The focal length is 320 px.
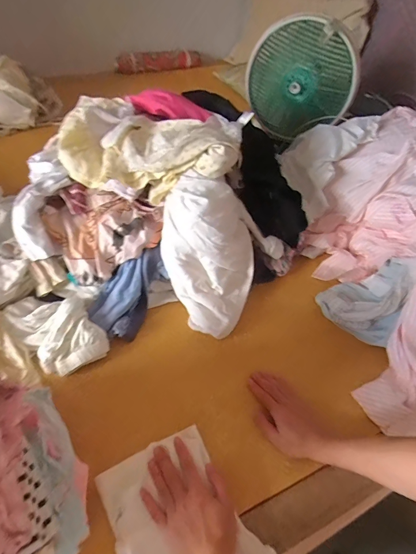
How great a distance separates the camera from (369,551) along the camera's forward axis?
731mm

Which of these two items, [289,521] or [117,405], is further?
[117,405]

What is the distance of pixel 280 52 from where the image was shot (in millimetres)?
818

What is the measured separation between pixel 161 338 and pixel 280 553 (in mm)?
366

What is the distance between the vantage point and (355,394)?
0.561 meters

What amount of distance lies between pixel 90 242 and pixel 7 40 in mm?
1211

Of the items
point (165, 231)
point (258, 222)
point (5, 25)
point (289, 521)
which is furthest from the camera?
point (5, 25)

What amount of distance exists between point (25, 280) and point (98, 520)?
0.427 meters

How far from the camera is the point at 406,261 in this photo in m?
0.605

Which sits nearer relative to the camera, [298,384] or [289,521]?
[289,521]

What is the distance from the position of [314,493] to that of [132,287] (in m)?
0.454

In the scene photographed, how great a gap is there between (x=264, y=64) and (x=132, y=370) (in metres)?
0.830

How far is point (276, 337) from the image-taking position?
644 mm

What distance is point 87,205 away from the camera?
633mm

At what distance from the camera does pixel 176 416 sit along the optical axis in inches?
21.25

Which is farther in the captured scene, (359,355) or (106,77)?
(106,77)

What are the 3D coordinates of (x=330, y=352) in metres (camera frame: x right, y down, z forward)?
(0.235, 0.145, 0.618)

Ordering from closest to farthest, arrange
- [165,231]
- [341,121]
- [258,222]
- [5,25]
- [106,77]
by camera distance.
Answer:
[165,231] → [258,222] → [341,121] → [5,25] → [106,77]

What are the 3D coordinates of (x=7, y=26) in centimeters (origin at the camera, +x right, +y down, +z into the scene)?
(-76.8, -96.3, 123.6)

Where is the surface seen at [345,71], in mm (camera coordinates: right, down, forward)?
(330, -494, 773)

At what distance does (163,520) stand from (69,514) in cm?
12.6

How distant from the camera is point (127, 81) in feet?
4.808

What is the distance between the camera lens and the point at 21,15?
1.226 m
